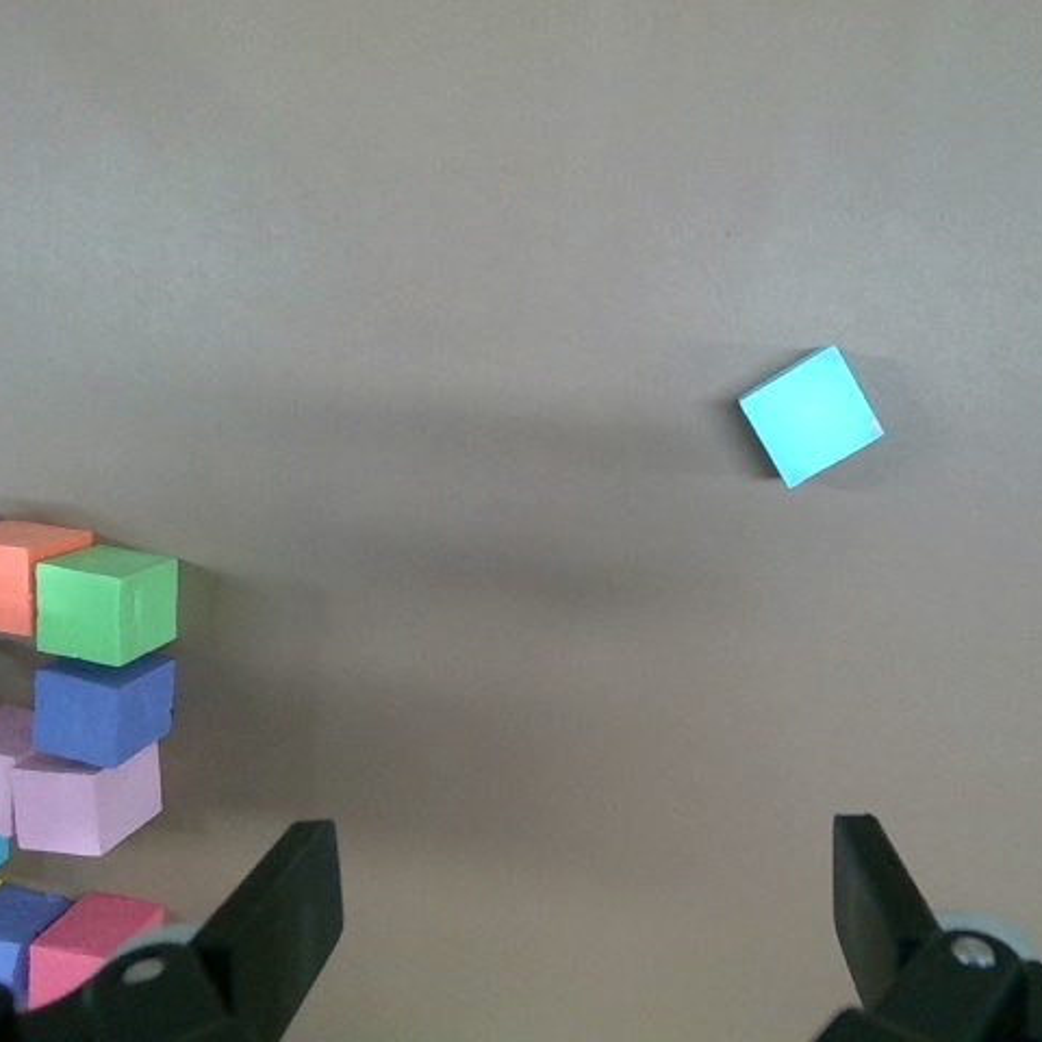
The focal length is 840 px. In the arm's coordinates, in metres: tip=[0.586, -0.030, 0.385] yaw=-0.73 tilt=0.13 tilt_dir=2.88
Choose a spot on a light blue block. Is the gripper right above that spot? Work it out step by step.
Light blue block: at (808, 413)
Going straight down, the gripper lands at: (690, 512)
Offset right in the image: about 0.069 m
Offset up in the image: about 0.066 m
Image right, in the arm's axes = (cos(yaw), sin(yaw)) = (cos(-0.73), sin(-0.73)) = (0.745, -0.667)
Image up, in the arm's axes = (-sin(yaw), cos(yaw)) = (0.667, 0.745)
Move = offset right * image right + offset up * image up = 0.069 * (0.745, -0.667) + 0.066 * (0.667, 0.745) = (0.095, 0.003) m
New position = tip + move = (0.586, -0.030) + (0.095, 0.003) = (0.681, -0.027) m
Distance to move = sqrt(0.095^2 + 0.003^2) = 0.095 m
Lined up (within 0.02 m)? 0.095 >= 0.02, so no
